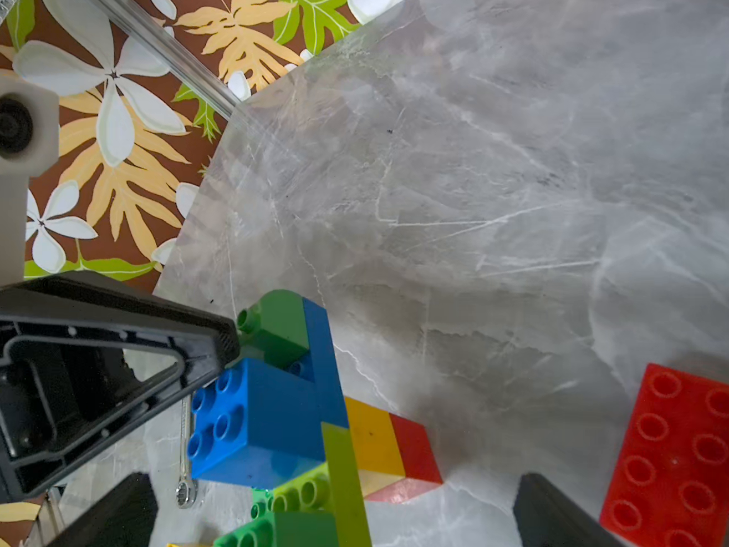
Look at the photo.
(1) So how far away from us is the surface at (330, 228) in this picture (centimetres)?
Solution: 36.9 centimetres.
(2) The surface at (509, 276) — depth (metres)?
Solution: 0.236 metres.
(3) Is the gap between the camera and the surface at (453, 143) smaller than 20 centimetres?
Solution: Nope.
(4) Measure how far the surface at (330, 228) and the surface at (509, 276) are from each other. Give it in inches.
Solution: 7.3 inches.
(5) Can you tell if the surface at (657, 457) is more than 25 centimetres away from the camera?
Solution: Nope.
